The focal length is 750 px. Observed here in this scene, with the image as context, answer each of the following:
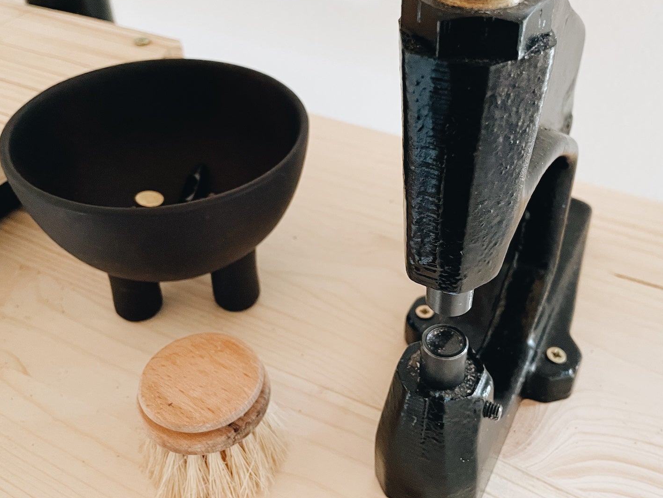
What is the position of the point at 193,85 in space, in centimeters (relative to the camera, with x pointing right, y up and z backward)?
(-9, 11, -48)

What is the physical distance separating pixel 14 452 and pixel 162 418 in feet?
0.36

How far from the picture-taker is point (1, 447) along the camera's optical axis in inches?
15.9

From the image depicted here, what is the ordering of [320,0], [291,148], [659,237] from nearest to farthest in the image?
1. [291,148]
2. [659,237]
3. [320,0]

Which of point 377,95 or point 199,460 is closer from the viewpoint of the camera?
point 199,460

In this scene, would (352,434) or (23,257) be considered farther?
(23,257)

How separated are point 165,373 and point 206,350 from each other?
23 millimetres

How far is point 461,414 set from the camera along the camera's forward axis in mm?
333

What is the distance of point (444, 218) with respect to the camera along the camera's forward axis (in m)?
0.26

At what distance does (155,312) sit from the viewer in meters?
0.48

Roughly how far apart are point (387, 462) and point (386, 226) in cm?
22

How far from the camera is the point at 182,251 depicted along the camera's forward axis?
1.21 ft

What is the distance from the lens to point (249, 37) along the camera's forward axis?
81 centimetres

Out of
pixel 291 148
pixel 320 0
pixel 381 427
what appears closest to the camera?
pixel 381 427

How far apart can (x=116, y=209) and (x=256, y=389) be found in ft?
0.35

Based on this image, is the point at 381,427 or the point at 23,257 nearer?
the point at 381,427

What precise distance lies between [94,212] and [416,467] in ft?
0.62

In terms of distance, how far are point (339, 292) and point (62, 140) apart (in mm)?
195

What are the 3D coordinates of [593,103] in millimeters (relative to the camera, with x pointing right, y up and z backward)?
(248, 137, -686)

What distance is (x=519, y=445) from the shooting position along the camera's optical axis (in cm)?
40

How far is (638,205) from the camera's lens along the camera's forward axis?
0.55 m

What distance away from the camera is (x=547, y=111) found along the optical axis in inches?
12.8

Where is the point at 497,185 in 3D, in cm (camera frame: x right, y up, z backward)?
(6, 2, -25)
